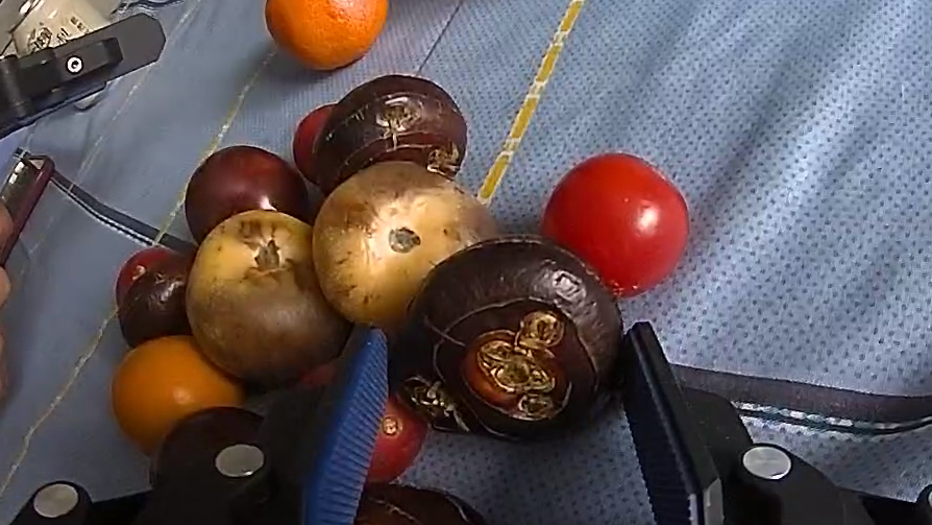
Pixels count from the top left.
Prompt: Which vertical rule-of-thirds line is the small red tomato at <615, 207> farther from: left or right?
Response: Left

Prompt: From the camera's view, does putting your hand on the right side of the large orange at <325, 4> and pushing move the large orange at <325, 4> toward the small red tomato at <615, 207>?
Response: No

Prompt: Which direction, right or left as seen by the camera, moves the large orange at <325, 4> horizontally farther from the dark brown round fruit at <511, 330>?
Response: Left

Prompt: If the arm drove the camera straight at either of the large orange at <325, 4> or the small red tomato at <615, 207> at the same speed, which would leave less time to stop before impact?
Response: The small red tomato

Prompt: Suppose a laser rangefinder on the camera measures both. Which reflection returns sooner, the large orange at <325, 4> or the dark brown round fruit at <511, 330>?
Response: The dark brown round fruit

